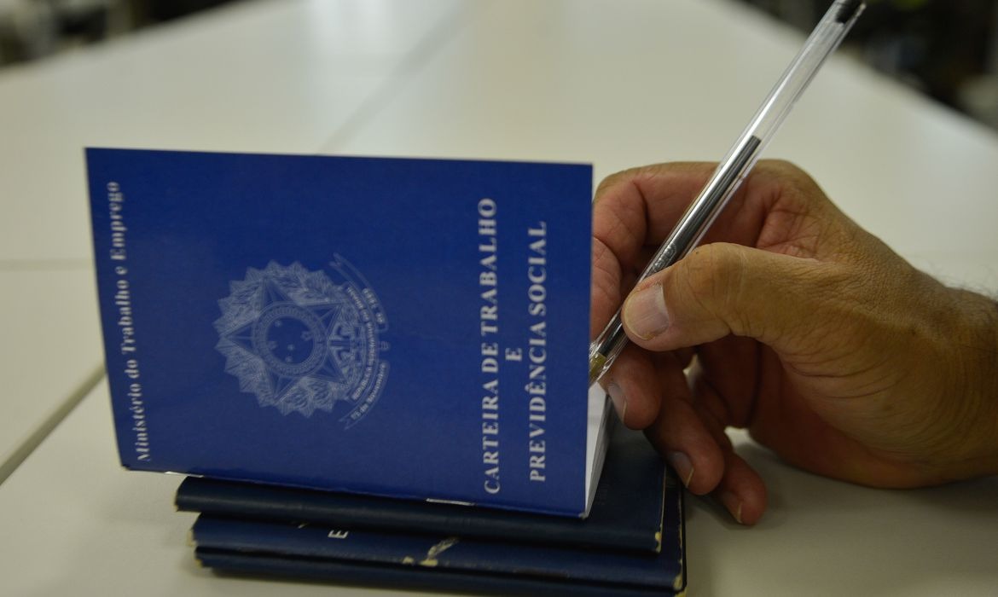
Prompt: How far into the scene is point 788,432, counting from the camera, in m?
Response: 0.462m

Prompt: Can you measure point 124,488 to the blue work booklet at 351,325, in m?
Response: 0.119m

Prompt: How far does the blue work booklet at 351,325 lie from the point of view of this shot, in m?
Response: 0.379m

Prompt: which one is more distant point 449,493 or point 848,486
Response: Point 848,486

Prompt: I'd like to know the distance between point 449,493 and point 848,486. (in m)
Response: 0.136m

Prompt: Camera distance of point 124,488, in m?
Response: 0.452m

